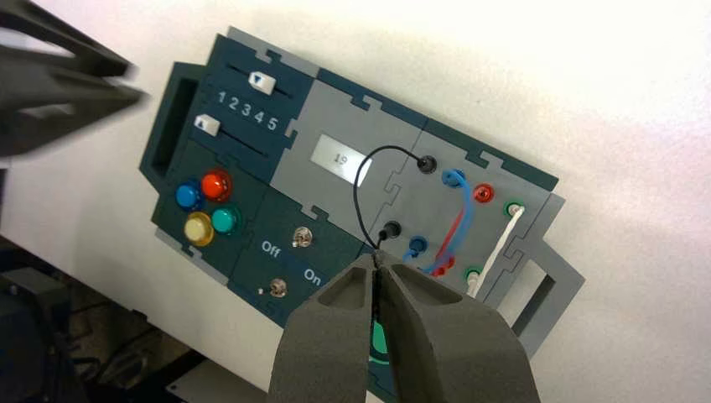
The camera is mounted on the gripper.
Is the surface at <687, 315> at less than 8.1 in from the camera? Write 1 for yes and 0 for no. Answer: 0
is the top slider located at <262, 81> further away than 6 in from cam
Write 1 for yes and 0 for no. Answer: 1
At what distance from the camera does the surface at <495, 218> appear in inches? Just the number. Answer: 10.0
